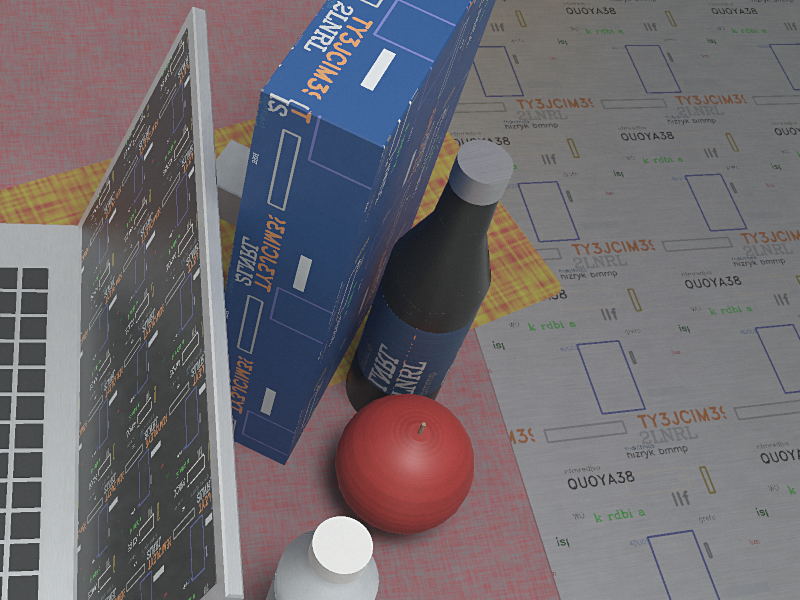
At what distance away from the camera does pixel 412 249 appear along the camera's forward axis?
26.43 inches

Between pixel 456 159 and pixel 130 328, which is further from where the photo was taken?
pixel 130 328

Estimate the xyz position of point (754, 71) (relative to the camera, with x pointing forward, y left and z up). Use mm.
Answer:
(2521, -738, 475)

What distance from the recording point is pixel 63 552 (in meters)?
0.681

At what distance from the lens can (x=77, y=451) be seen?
713mm

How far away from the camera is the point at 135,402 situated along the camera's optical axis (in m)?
0.630

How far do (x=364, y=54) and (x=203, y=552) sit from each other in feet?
0.755

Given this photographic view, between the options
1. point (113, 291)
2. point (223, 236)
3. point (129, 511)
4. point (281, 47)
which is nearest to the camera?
point (129, 511)

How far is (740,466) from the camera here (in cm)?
194.3

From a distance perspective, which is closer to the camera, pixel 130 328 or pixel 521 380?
pixel 130 328

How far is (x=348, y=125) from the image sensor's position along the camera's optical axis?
51.9 centimetres

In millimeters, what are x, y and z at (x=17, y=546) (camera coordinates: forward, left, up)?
(677, 214, -138)

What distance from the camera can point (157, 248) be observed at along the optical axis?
64.4cm

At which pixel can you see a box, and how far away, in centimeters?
(334, 195), 55.2 centimeters

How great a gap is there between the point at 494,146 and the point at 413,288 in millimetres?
96

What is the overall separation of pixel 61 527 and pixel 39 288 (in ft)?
0.543

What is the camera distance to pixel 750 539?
186.9cm

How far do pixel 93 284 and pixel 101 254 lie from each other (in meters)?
0.020
